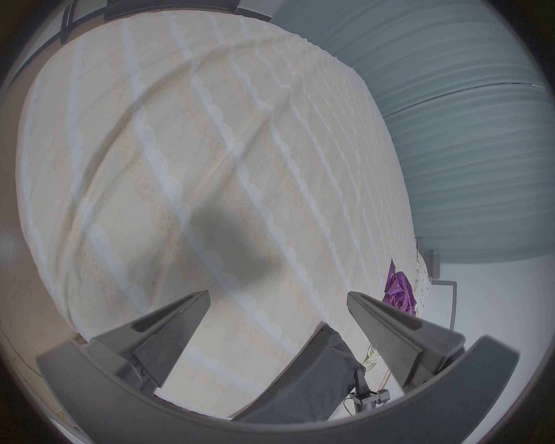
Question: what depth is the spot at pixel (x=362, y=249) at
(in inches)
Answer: 12.2 in.

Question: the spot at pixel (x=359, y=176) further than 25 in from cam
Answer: No.

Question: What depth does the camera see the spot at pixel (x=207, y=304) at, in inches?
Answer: 3.4 in.

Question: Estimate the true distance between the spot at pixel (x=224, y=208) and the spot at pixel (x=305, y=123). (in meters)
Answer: 0.202 m.

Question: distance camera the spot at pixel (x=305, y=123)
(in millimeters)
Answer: 225 mm.

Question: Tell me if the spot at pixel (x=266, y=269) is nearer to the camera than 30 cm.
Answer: Yes.

